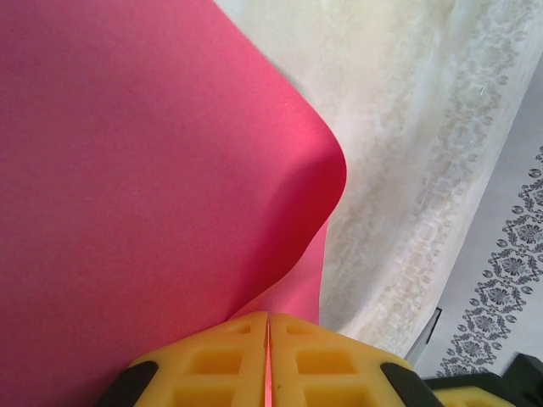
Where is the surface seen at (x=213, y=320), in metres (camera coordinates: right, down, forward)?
(-0.012, 0.027, 0.079)

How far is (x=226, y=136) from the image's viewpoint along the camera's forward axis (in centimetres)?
6.2

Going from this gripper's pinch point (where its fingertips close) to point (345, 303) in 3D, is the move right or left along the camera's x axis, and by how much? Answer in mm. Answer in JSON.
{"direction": "right", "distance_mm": 36}

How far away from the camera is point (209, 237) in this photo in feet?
0.225

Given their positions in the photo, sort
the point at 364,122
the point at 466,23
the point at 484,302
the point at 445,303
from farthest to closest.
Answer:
the point at 445,303 → the point at 484,302 → the point at 466,23 → the point at 364,122

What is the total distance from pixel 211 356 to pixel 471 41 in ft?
0.584

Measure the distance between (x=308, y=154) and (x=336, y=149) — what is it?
13 mm

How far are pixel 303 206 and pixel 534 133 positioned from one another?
54.6 centimetres

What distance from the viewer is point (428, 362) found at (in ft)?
2.160

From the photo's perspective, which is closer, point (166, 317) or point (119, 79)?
point (119, 79)

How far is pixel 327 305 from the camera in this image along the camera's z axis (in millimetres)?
138

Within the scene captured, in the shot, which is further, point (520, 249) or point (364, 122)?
point (520, 249)

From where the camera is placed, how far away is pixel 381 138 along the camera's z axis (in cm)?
11.8

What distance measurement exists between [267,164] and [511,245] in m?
0.599

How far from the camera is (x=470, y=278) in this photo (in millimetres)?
571

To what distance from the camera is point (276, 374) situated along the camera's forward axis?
0.060m

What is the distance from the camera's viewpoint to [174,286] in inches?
2.58

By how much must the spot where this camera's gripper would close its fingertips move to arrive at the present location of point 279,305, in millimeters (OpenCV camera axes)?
(3, -4, 8)

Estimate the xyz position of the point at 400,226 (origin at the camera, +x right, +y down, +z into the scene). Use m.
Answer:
(0.074, 0.011, 0.182)

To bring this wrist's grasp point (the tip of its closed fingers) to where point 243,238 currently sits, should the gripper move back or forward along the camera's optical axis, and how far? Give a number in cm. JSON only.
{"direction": "back", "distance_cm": 1.8}

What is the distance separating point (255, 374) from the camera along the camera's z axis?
0.197 feet

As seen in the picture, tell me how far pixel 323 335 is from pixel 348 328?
111 mm

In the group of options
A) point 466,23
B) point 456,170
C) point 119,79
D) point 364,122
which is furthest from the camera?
point 456,170

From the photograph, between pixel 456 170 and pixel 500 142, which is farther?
pixel 500 142

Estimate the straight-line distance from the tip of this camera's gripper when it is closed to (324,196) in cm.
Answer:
4.1

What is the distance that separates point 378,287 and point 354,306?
3.2cm

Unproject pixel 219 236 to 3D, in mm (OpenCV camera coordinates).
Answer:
(-10, 6, 70)
